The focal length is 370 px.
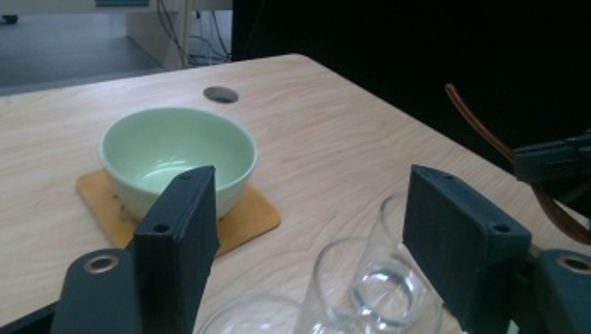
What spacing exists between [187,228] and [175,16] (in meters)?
1.75

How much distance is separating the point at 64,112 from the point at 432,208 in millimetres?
427

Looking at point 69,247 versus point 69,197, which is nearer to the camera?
point 69,247

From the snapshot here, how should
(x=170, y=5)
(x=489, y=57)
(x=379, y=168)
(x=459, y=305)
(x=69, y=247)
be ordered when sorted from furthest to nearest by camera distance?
(x=170, y=5)
(x=489, y=57)
(x=379, y=168)
(x=69, y=247)
(x=459, y=305)

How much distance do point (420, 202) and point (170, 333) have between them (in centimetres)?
6.7

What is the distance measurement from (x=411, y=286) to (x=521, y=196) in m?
0.34

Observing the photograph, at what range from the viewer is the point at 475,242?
75 mm

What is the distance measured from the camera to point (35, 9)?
1.22 metres

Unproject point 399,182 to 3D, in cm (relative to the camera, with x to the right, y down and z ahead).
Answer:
(12.3, 1.8, 44.9)

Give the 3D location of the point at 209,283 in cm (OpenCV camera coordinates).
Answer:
(-6.5, 8.8, 27.6)

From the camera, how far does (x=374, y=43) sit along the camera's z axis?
1457mm

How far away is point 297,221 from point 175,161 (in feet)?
0.42

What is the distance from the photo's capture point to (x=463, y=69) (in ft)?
4.07

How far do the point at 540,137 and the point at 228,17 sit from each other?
154.0 cm

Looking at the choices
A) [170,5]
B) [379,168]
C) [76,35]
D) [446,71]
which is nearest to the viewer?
[379,168]

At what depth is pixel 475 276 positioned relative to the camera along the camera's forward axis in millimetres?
75

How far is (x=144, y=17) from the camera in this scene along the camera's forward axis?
1.82m

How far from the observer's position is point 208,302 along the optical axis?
264 millimetres

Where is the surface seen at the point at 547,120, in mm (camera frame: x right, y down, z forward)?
(722, -133, 1107)

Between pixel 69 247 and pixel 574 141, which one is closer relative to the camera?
pixel 69 247

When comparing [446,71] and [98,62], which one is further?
[98,62]

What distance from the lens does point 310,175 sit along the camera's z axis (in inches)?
16.35

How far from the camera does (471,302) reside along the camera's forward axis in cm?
7.6
